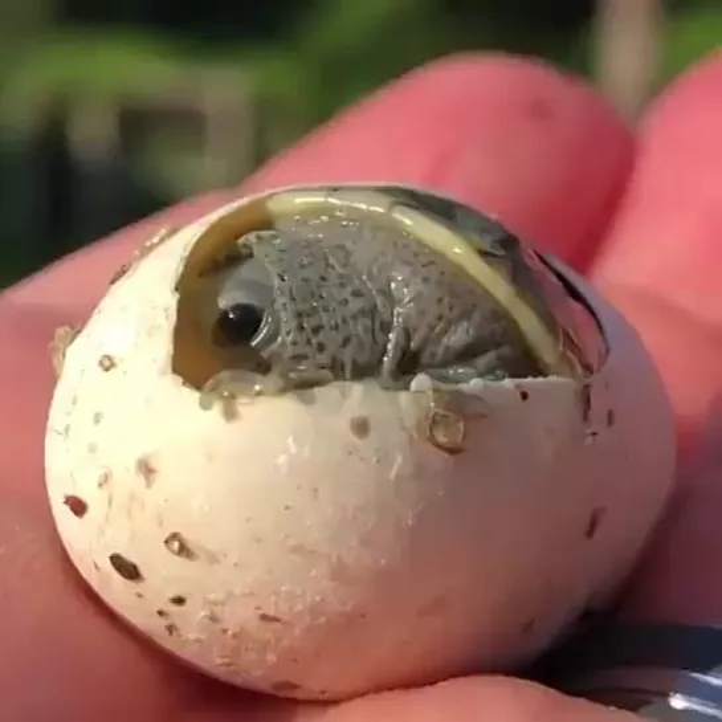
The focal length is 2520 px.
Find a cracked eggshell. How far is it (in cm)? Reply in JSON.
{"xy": [349, 506], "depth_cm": 11.7}
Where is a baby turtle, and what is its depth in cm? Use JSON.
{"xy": [384, 297], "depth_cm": 12.3}
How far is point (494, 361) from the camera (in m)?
0.122
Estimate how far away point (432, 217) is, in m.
0.126
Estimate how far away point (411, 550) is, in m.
0.117
